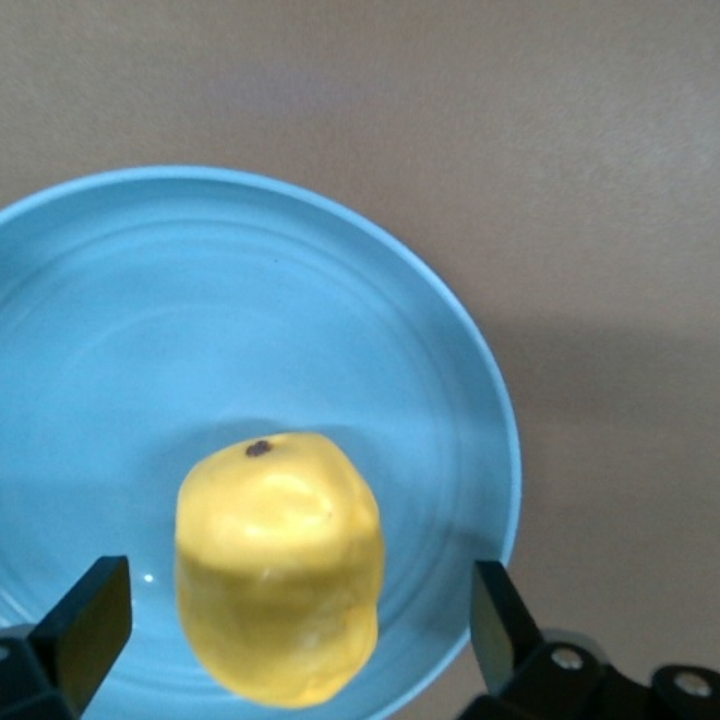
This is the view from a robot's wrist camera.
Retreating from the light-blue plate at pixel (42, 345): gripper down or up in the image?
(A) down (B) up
(A) down
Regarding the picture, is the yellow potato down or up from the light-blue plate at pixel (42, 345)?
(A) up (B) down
(B) down
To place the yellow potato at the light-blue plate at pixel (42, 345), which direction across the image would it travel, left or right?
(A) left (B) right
(A) left
